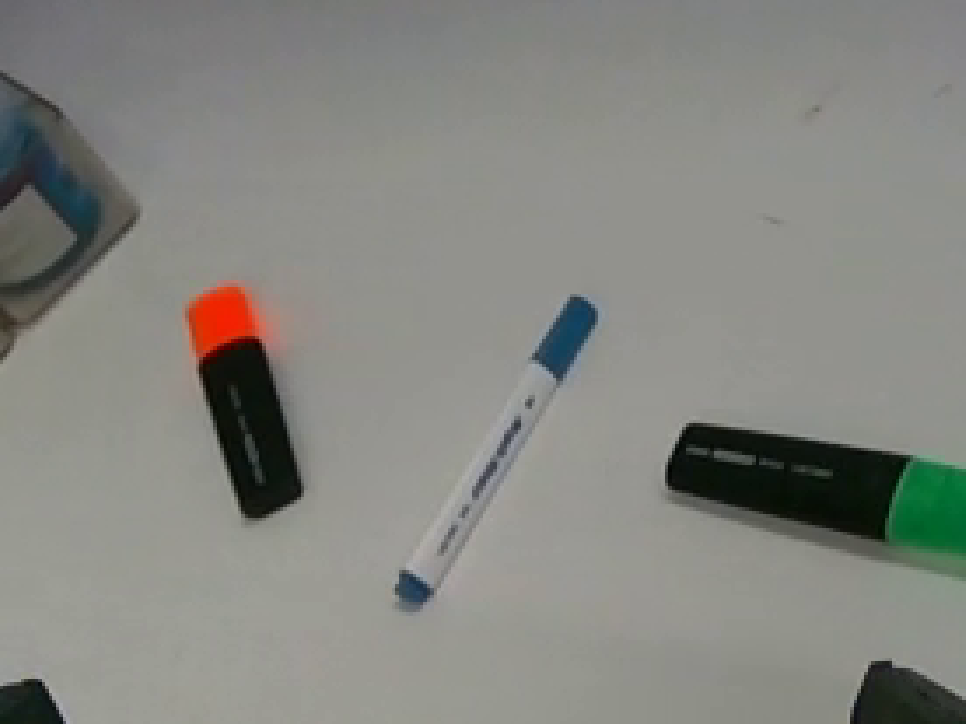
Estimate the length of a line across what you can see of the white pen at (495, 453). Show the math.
True span ≈ 12.3 cm
Edge pixels: (405, 604), (588, 301)
Span in the image = √((588 − 405)² + (604 − 301)²) = 354 px
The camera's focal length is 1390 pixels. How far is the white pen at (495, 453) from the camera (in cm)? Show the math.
Depth = focal length × true span ÷ span in the image = 1390 × 12.3 ÷ 354 = 48.3 cm
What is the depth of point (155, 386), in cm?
54.7
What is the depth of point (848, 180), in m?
0.47
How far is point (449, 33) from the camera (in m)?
0.59
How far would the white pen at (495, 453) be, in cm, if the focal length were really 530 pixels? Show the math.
Depth = focal length × true span ÷ span in the image = 530 × 12.3 ÷ 354 = 18.4 cm
